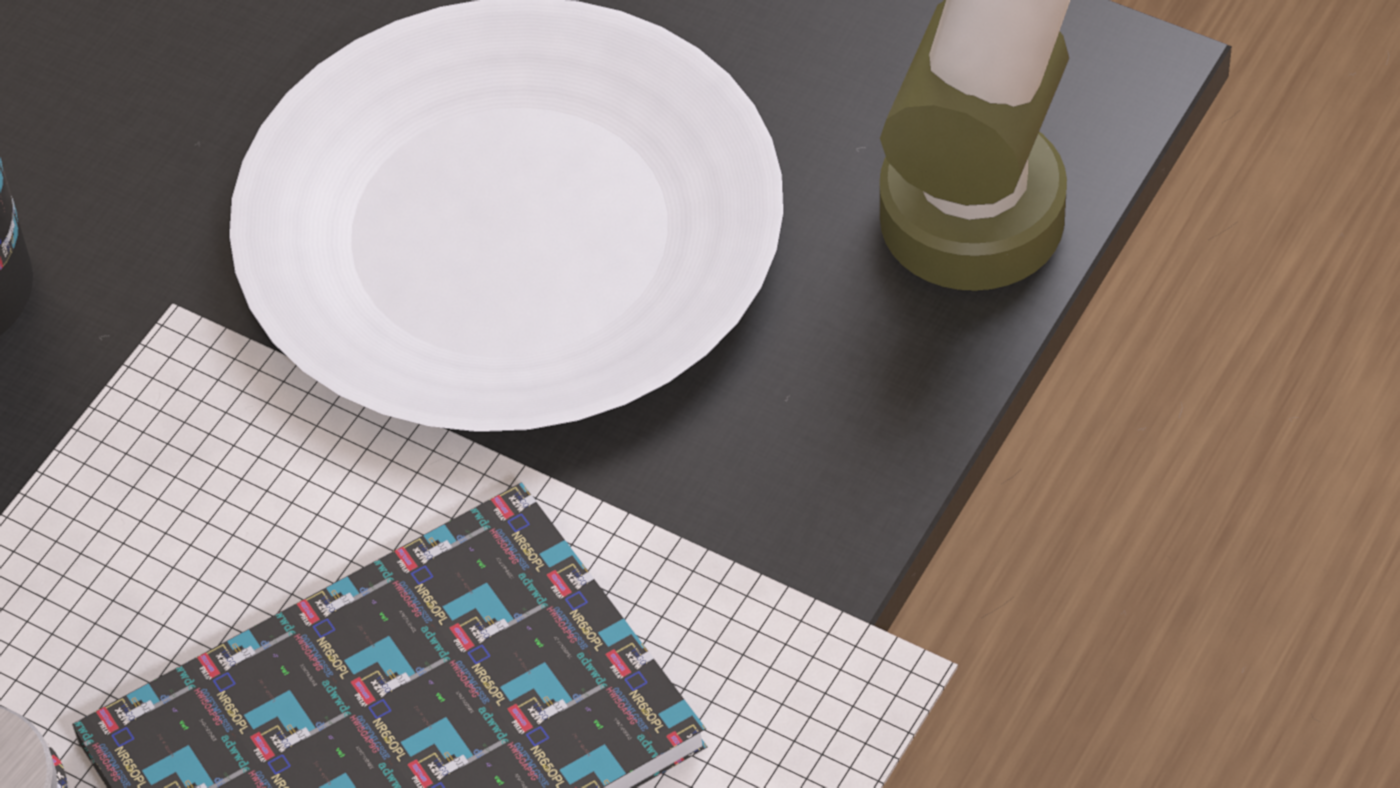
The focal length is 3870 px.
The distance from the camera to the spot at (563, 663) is 1.7 meters.
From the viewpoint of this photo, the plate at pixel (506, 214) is 1.9 meters away.
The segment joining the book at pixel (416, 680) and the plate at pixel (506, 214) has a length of 0.3 meters.
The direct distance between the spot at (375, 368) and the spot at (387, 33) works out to 0.2 meters.
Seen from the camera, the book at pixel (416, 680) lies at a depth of 1.7 meters.
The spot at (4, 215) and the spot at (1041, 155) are 0.5 meters apart.
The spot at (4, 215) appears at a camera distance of 1.8 meters.
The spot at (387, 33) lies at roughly 1.9 meters from the camera.
